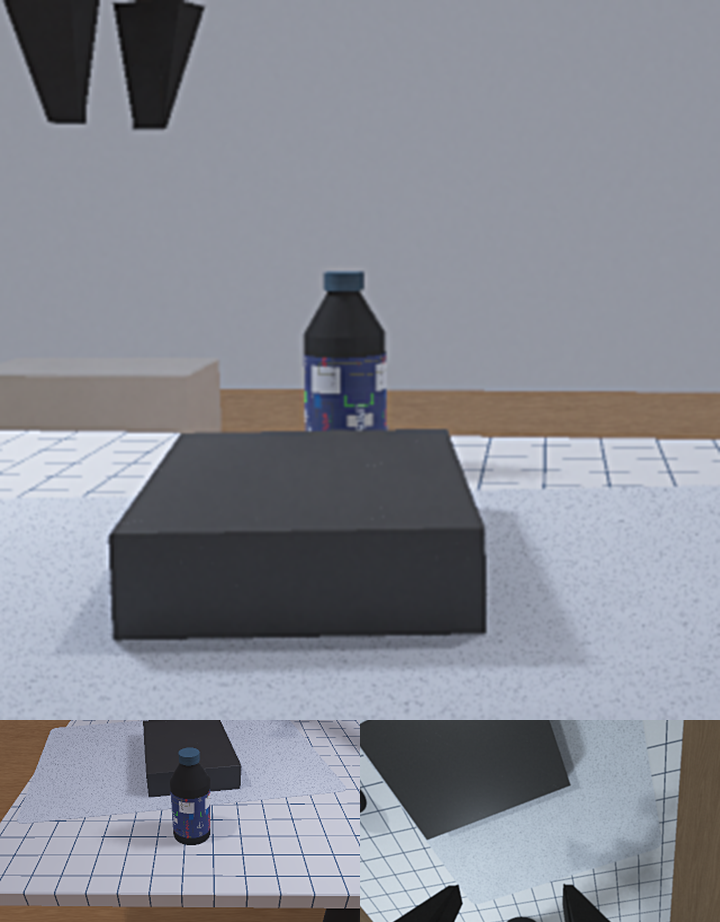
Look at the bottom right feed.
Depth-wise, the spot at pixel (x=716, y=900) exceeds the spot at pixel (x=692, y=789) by 273 millimetres.
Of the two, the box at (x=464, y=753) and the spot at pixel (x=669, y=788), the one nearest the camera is the box at (x=464, y=753).
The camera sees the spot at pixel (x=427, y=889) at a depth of 446 millimetres.
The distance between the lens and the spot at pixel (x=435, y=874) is 429 millimetres.
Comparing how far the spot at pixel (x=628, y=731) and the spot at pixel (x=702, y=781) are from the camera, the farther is the spot at pixel (x=702, y=781).
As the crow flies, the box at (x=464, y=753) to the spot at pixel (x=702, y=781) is 1102 millimetres.
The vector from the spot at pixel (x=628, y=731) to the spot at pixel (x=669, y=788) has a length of 122 millimetres.
